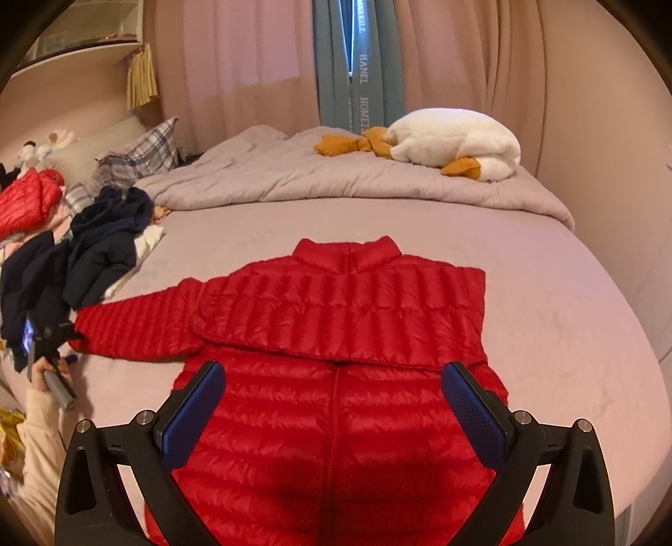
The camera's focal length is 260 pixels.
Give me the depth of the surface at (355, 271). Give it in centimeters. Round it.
About 43cm
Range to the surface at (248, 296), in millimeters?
About 359mm
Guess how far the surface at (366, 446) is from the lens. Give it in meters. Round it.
About 0.22m
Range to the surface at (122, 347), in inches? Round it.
About 13in
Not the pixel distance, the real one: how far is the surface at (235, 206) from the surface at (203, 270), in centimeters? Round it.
About 32cm
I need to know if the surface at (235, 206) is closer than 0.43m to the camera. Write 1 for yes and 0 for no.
0
